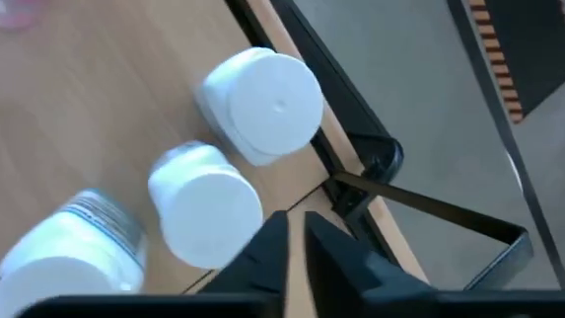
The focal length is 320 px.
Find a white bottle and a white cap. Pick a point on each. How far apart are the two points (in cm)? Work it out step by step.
White bottle: at (205, 198), depth ≈ 12.1 cm
White cap: at (51, 278), depth ≈ 11.1 cm
Difference across the image ≈ 5.8 cm
Depth difference = 12.1 − 11.1 = 1.0 cm
Straight-line distance = √(difference across the image² + depth difference²) = √(5.8² + 1.0²) = 5.9 cm
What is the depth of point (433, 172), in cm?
133.8
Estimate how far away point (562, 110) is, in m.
1.540
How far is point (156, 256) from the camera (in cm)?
20.2
